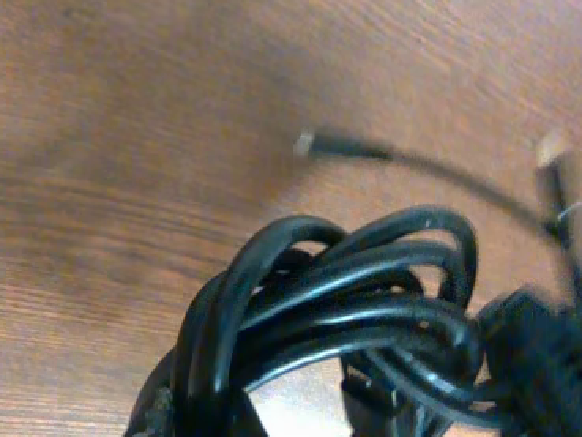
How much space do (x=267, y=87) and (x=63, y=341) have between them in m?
0.161

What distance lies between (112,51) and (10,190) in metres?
0.077

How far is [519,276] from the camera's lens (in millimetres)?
410

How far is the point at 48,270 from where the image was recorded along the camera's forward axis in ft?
0.666

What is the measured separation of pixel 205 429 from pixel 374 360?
0.055 metres

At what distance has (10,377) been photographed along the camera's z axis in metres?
0.194

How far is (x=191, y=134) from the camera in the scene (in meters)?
0.245

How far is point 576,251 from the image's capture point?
1.488ft

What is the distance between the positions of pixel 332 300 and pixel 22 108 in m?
0.157

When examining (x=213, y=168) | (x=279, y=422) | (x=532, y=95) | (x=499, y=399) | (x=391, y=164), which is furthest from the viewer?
(x=532, y=95)

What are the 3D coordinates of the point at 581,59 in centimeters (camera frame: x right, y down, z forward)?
(23.1, -12.8, 45.8)

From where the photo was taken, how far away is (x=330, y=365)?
299mm

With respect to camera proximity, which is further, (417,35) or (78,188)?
(417,35)

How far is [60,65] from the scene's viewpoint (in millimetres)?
207

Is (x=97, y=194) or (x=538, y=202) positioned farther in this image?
(x=538, y=202)

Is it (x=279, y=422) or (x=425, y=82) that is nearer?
(x=279, y=422)

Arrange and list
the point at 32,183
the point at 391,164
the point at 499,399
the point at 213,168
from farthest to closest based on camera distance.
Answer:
the point at 391,164 > the point at 213,168 > the point at 32,183 > the point at 499,399

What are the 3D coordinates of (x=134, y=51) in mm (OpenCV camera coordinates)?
(-71, -76, 227)

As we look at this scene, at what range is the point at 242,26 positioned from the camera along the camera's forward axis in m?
0.262

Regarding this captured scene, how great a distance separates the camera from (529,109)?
1.360 feet

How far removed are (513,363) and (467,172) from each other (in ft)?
0.774

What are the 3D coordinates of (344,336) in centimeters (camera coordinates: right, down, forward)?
(1.1, 2.6, 11.4)

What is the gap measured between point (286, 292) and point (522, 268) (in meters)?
0.348
